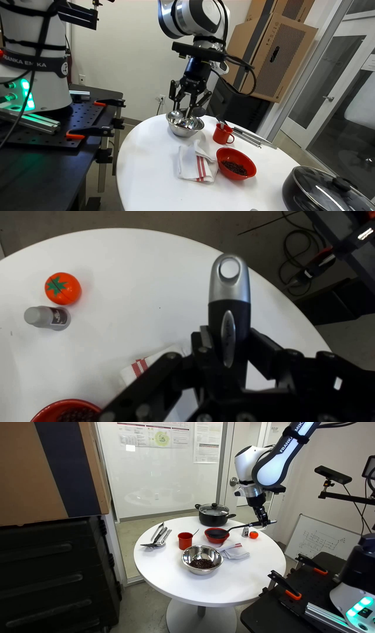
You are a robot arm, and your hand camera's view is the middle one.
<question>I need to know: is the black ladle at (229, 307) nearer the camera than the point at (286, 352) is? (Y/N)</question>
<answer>N</answer>
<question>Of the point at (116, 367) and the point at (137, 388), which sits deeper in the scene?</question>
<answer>The point at (116, 367)</answer>
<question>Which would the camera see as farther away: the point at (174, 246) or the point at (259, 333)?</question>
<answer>The point at (174, 246)</answer>
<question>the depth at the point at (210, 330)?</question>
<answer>15.8 centimeters</answer>
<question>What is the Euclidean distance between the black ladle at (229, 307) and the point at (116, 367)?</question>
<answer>31.5 centimeters</answer>
